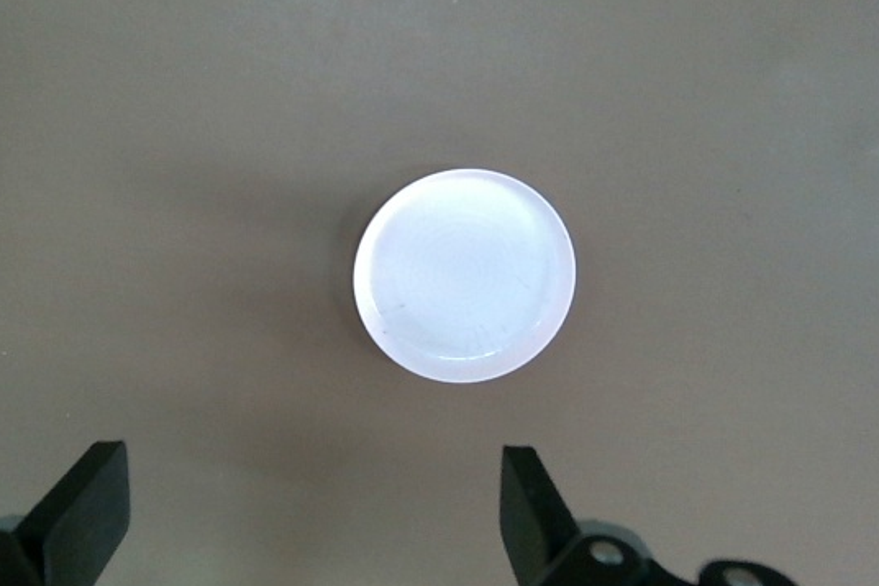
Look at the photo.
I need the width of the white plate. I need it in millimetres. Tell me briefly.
185 millimeters, roughly.
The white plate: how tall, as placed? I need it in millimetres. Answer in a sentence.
I'd say 16 millimeters.
